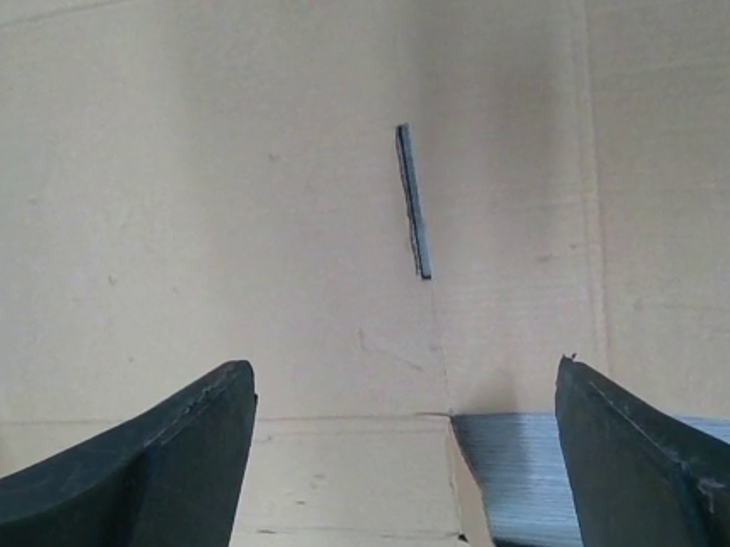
Q: How much further from the lens than the spot at pixel x=65, y=73 is the spot at pixel x=7, y=459? (in m) Number only.
A: 0.085
Q: how far between the spot at pixel x=65, y=73 and the spot at pixel x=596, y=33
(in m) Number only.
A: 0.209
Q: Give me the range from the camera to the paper box located at x=182, y=165. (in m) Number only.
A: 0.278
Q: Is the spot at pixel x=377, y=26 or is the spot at pixel x=26, y=338 the farther one from the camera?
A: spot at pixel x=26, y=338
Q: Of the two, the spot at pixel x=112, y=70 and the spot at pixel x=676, y=45, which one is farther back?
A: spot at pixel x=112, y=70
